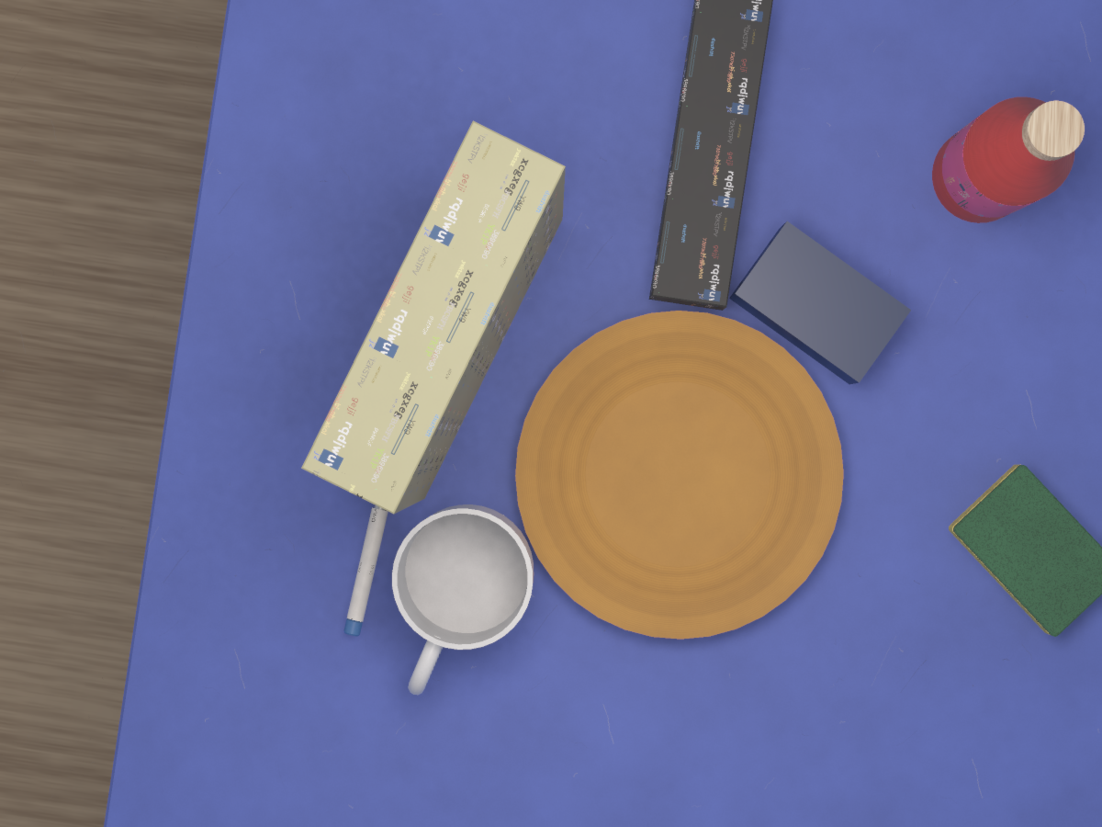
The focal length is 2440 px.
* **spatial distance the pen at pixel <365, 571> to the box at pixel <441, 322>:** 0.33 metres
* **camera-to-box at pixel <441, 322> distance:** 1.23 metres
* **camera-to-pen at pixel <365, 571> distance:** 1.52 metres
